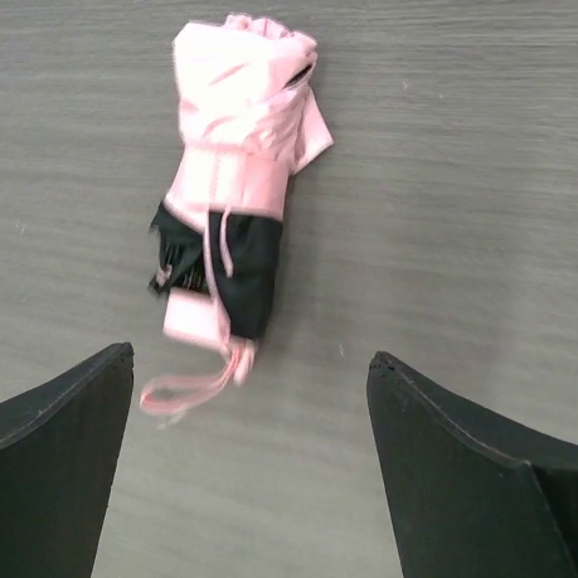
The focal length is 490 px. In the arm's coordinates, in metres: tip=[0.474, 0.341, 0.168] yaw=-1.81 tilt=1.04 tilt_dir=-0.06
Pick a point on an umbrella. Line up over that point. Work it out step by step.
Umbrella: at (252, 129)
Where the gripper would land: (323, 367)
Offset right in the image: about -0.025 m
Offset up in the image: about 0.120 m
Image right, in the arm's axes = (cos(yaw), sin(yaw)) = (cos(-1.81), sin(-1.81)) = (-0.237, -0.972)
Image up, in the arm's axes = (-sin(yaw), cos(yaw)) = (0.972, -0.237)
Move = offset right * image right + offset up * image up = -0.025 * (-0.237, -0.972) + 0.120 * (0.972, -0.237) = (0.123, -0.004) m
New position = tip + move = (0.474, 0.341) + (0.123, -0.004) = (0.597, 0.337) m
Length of the move = sqrt(0.123^2 + (-0.004)^2) = 0.123 m
Already lined up (within 0.02 m)? 0.123 >= 0.02, so no
